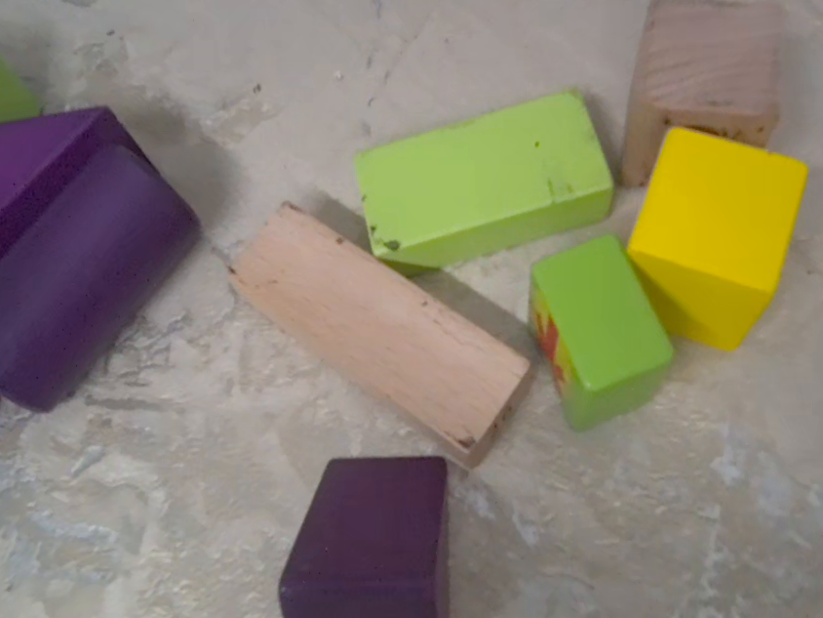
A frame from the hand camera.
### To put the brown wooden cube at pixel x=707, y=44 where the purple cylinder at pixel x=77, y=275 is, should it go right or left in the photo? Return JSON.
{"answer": "left"}

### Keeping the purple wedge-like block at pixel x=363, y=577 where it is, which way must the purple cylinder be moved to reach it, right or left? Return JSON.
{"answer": "right"}

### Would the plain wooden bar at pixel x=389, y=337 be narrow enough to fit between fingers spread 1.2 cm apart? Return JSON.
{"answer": false}

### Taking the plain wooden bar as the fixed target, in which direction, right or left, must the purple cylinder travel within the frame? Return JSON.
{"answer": "right"}

